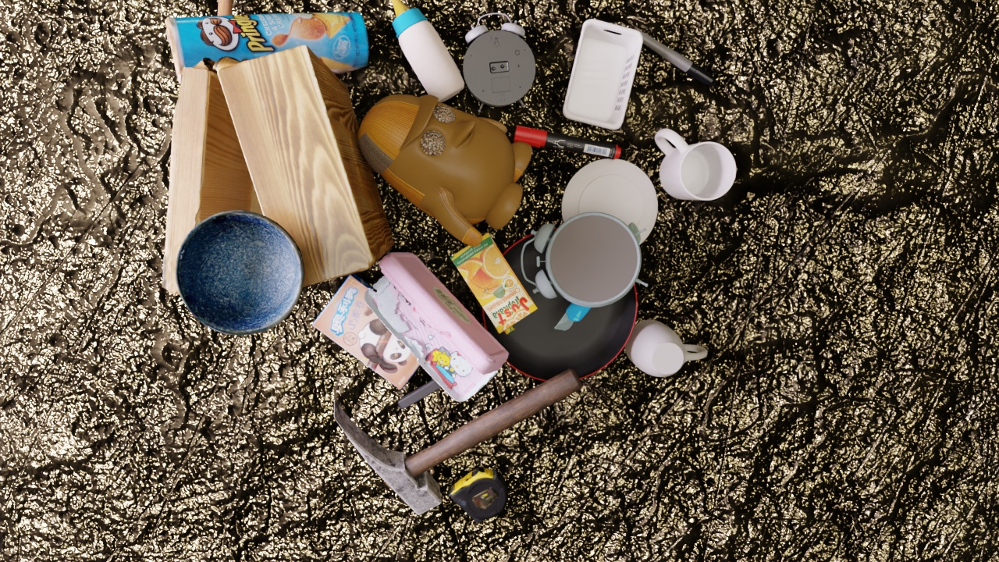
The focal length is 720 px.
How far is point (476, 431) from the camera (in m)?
0.928
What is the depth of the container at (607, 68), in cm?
94.7
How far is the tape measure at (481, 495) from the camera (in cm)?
101.8
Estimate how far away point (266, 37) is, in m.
0.838
